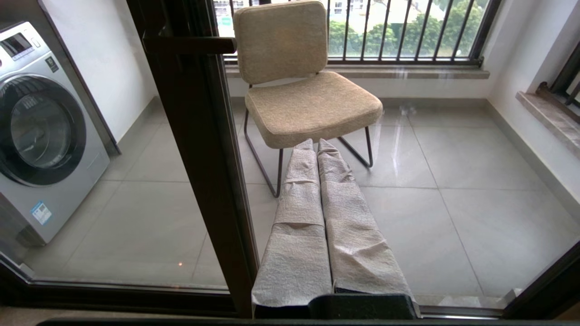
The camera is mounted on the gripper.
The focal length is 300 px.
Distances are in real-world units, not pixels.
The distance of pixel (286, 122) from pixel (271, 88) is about 0.36 m.
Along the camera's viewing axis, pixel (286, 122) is 1.26 m out.
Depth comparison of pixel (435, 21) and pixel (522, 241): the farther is pixel (435, 21).
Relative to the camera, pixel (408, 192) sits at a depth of 1.46 m.
